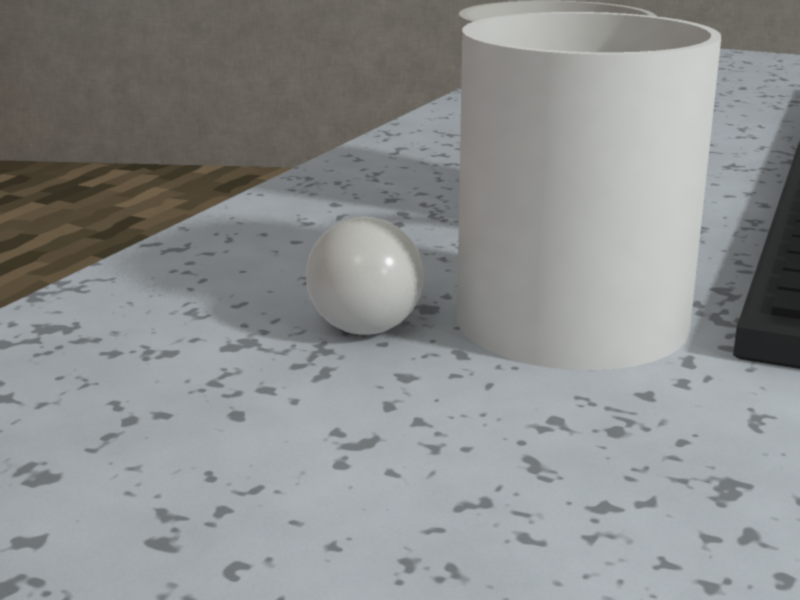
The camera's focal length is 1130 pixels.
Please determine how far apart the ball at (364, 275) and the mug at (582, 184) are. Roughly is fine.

3 in.

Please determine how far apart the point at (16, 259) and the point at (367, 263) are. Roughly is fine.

100 in.

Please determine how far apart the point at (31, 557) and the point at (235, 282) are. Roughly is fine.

7 in.

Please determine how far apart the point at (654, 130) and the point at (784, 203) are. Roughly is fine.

7 in.

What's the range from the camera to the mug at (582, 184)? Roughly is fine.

13 in.

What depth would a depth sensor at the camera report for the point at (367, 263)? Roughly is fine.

14 in.

